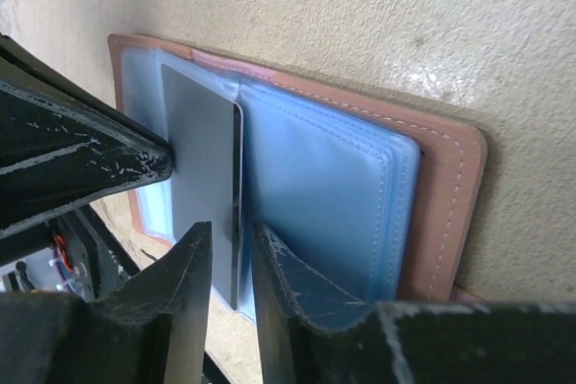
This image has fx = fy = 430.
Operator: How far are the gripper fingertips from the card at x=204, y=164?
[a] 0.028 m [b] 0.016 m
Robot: a
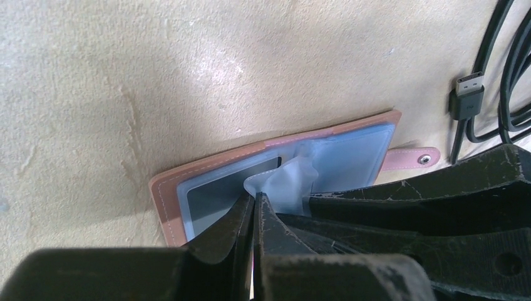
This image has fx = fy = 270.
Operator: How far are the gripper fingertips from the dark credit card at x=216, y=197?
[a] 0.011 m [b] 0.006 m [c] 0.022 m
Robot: c
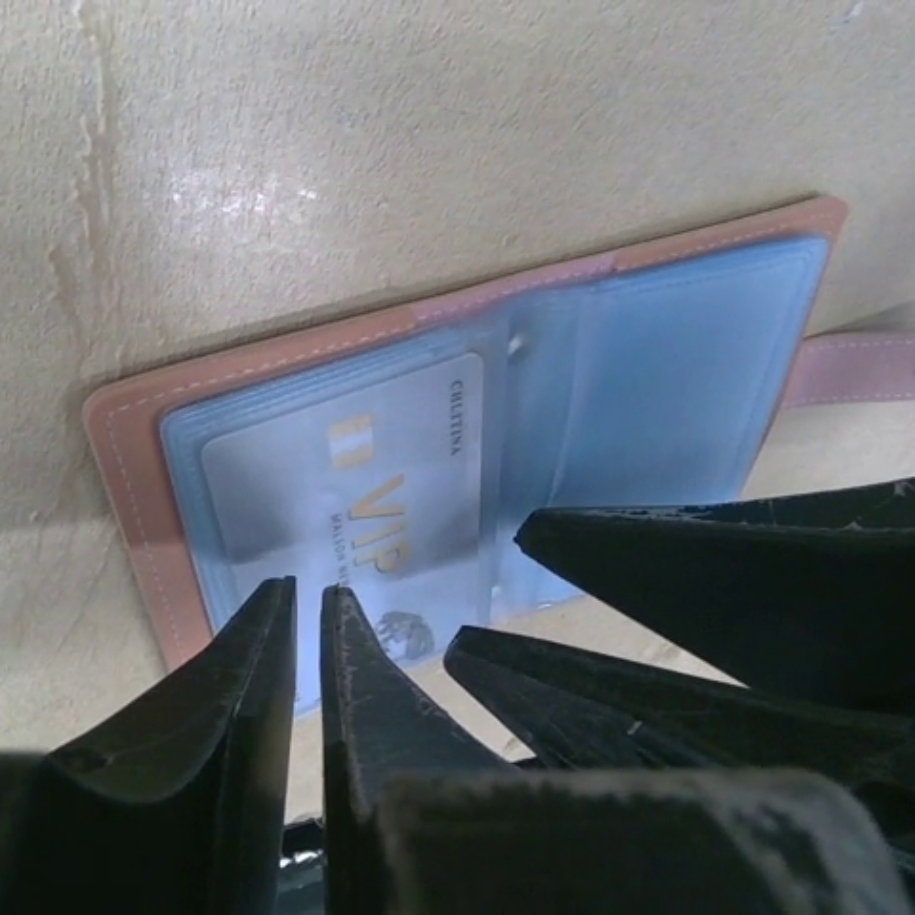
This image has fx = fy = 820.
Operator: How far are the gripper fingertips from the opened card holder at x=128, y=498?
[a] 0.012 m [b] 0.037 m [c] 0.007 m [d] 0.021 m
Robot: b
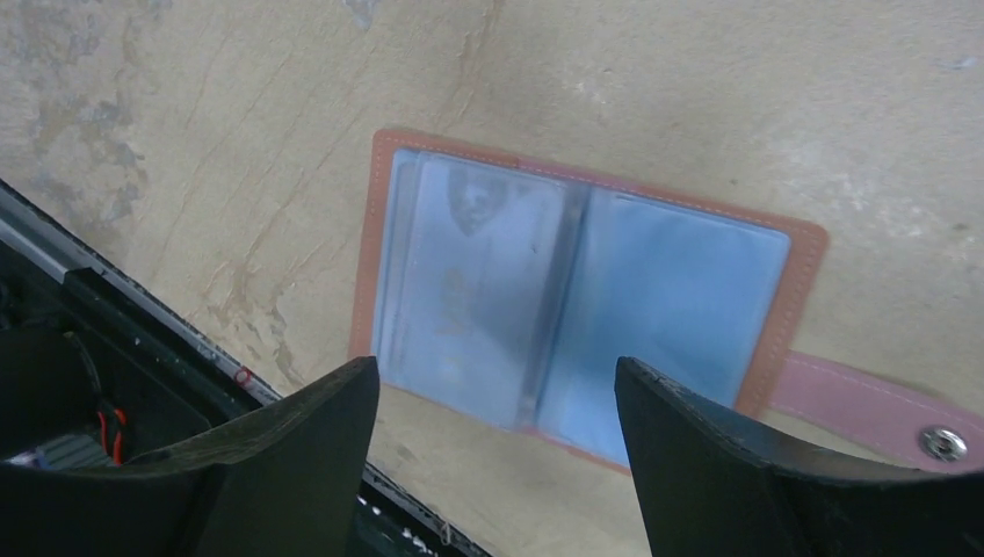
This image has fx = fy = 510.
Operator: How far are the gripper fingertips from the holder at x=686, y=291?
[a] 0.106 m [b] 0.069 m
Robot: b
